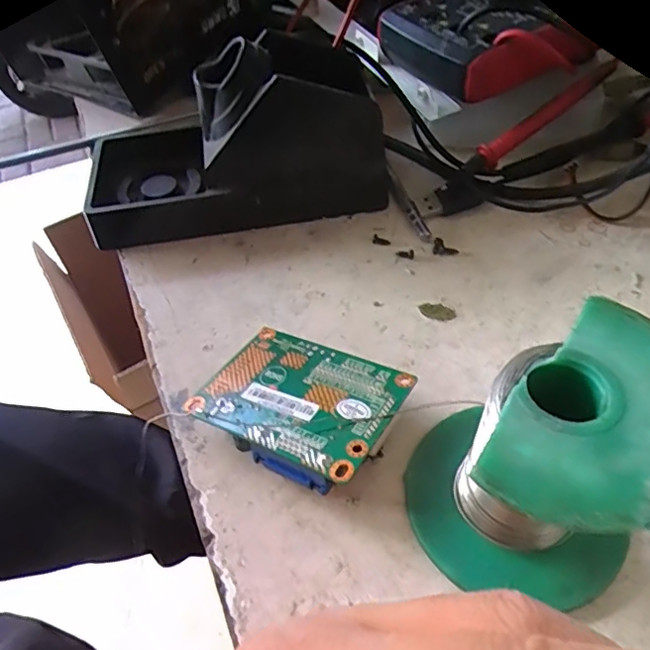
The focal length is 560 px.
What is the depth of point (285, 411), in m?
0.196
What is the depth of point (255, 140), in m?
0.243
